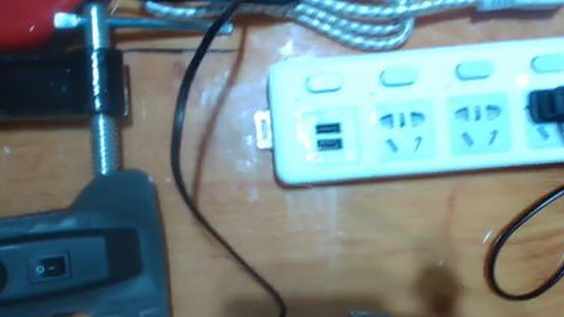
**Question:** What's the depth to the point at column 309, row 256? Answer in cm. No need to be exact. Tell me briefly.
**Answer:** Maybe 36 cm.

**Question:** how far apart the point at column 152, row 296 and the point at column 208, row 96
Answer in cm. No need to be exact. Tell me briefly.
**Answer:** I get 12 cm.

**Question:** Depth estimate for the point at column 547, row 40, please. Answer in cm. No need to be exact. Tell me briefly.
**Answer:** Depth: 35 cm.

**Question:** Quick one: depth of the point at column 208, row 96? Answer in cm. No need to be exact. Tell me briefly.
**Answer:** Depth: 37 cm.

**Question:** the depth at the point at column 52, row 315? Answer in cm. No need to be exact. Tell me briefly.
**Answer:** About 33 cm from the camera.

